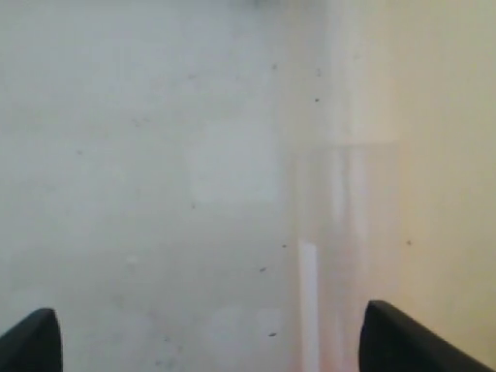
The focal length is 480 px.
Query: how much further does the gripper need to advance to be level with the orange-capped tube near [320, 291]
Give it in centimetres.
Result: 3.5 centimetres ahead.
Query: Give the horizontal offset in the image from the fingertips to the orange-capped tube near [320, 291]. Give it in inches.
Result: Just about 1.4 inches to the right.
